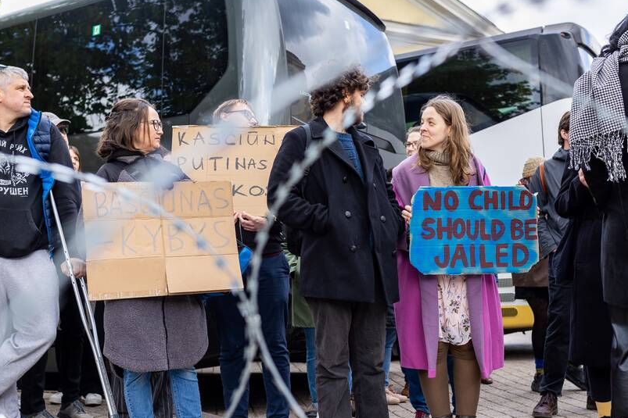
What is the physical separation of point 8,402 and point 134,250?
1.22m

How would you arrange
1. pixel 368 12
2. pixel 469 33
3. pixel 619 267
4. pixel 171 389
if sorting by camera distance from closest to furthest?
pixel 469 33 → pixel 619 267 → pixel 171 389 → pixel 368 12

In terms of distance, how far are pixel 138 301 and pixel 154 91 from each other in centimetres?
281

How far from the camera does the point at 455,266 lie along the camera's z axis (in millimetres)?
4681

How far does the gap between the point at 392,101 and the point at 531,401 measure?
125 inches

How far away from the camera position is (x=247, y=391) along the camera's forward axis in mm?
5408

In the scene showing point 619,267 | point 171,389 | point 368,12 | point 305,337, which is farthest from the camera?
point 368,12

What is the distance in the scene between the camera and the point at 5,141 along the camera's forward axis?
16.1 ft

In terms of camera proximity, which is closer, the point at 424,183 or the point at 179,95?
the point at 424,183

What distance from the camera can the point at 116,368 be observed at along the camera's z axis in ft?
16.7

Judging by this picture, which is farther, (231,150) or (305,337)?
(305,337)

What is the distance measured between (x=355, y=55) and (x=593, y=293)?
3.43 metres

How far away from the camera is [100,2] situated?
7476 millimetres

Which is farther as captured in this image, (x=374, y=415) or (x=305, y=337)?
(x=305, y=337)

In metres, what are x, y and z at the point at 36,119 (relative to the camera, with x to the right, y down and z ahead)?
(-1.53, -0.49, 5.01)

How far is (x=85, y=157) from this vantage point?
750 cm

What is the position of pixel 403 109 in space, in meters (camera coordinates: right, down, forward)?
(0.87, -0.97, 8.80)

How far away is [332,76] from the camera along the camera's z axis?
16.2 feet

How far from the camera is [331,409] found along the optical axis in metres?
4.43

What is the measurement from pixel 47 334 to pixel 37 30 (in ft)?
13.4

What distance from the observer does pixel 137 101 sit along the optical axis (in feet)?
15.7

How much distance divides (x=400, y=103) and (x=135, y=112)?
4381 millimetres

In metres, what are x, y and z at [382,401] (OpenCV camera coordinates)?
(0.35, 0.98, 4.59)
